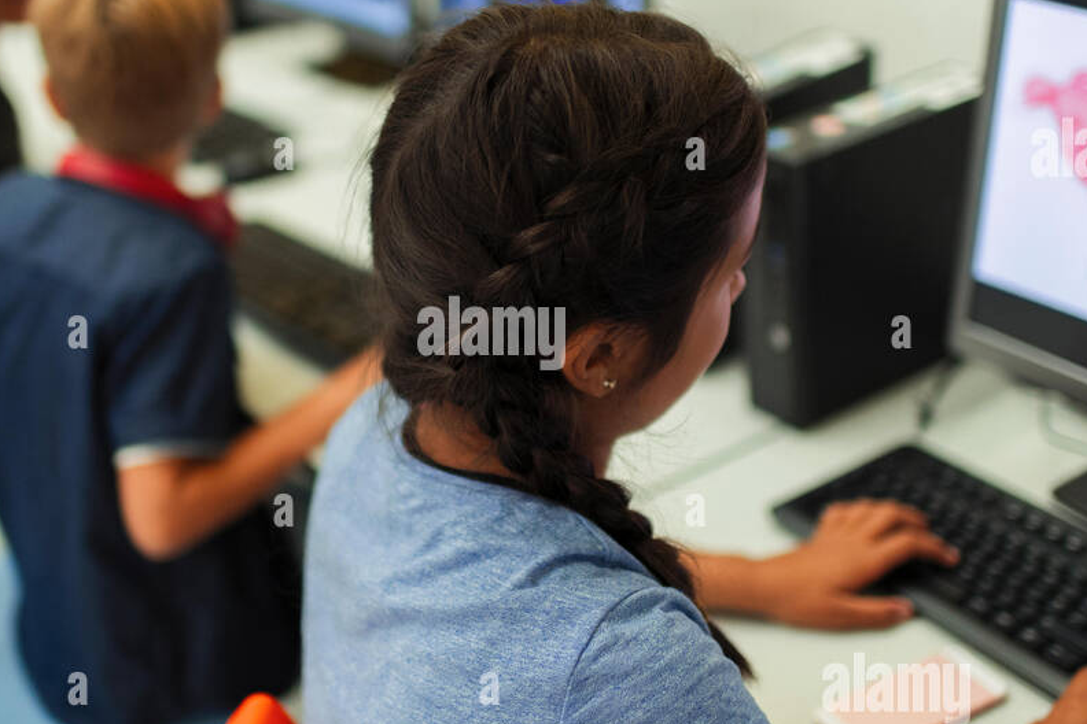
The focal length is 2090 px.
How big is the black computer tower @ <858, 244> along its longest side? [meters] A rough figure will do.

approx. 0.3m

